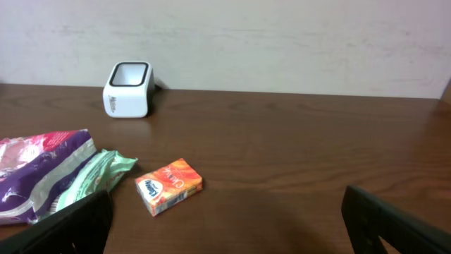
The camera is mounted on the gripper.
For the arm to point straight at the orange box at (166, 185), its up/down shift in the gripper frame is 4.5 inches down.
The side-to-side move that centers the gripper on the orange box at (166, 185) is 2.8 inches left.
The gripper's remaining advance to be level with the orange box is 6.2 inches.
